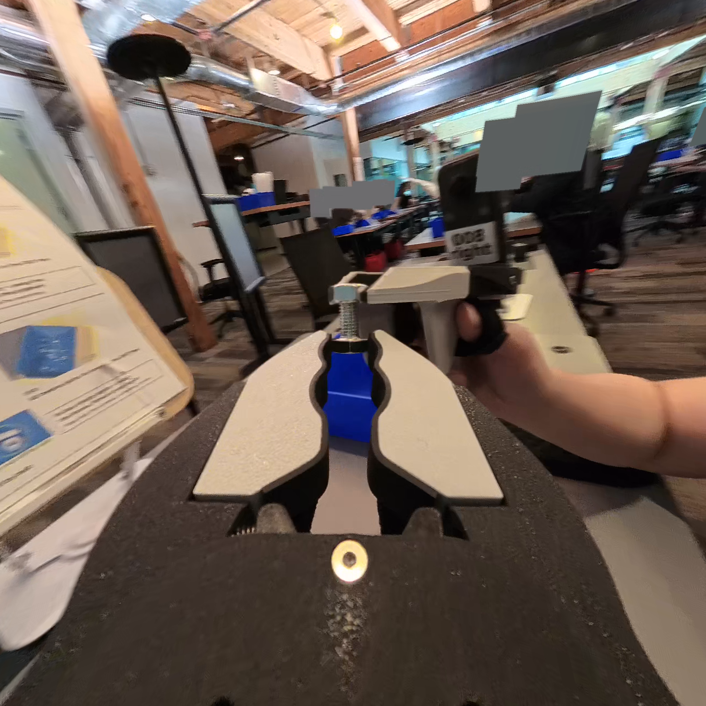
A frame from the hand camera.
the point at (198, 89) camera distance: 4.49 metres
depth to the point at (135, 635): 0.04 metres
front-most of the point at (544, 36), the point at (148, 196): The point at (148, 196)
